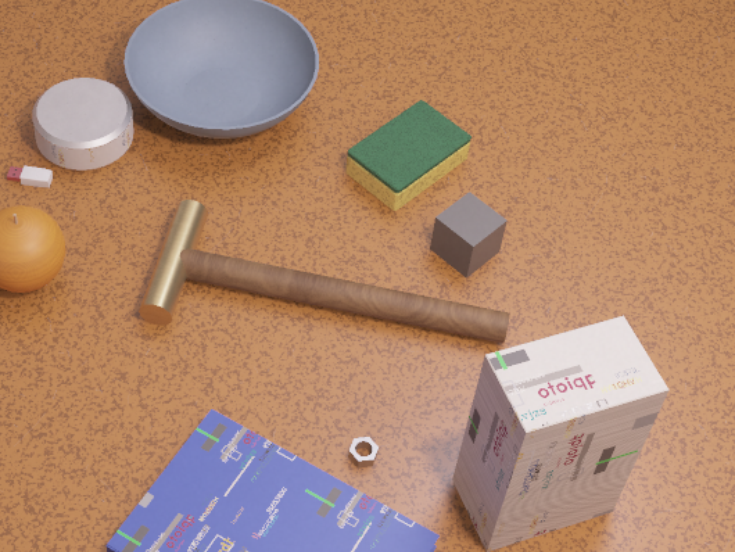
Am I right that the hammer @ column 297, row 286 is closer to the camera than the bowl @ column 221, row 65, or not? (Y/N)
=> Y
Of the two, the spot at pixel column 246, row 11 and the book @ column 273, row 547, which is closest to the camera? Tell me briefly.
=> Going with the book @ column 273, row 547.
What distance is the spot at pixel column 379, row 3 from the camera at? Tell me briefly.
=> 1.318 metres from the camera.
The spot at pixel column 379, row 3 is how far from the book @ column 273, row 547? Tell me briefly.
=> Best guess: 0.592 metres.
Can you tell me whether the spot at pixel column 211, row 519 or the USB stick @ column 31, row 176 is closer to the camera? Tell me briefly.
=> Looks like the spot at pixel column 211, row 519.
